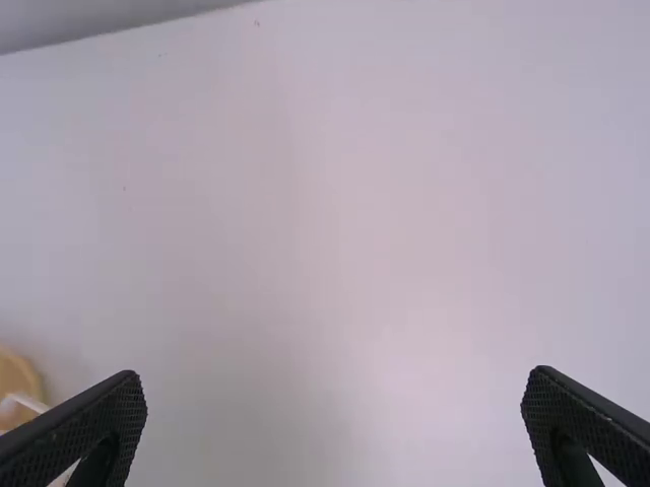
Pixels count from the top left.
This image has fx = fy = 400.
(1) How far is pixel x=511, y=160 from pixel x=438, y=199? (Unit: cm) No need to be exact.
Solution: 7 cm
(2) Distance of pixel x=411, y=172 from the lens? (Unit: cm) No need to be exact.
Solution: 28 cm
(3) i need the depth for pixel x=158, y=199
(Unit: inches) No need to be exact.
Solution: 10 in
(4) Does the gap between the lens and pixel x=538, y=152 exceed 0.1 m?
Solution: yep
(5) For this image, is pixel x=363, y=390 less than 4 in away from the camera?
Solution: nope
